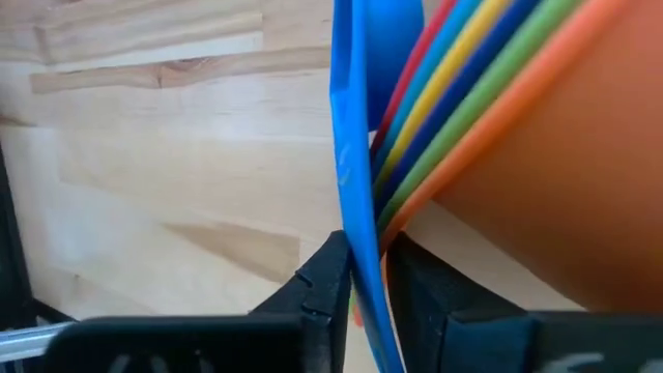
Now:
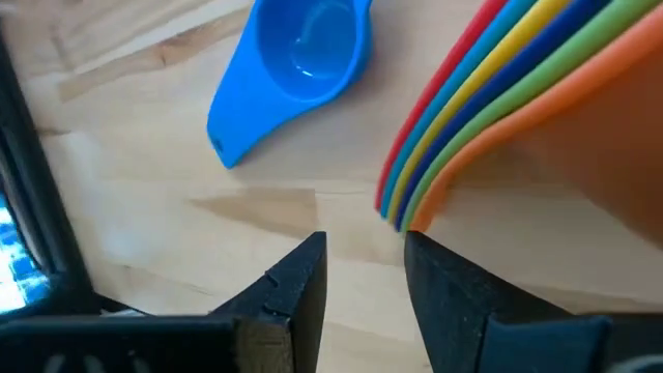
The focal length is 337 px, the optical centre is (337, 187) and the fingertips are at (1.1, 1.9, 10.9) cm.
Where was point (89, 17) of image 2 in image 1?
[83, 18]
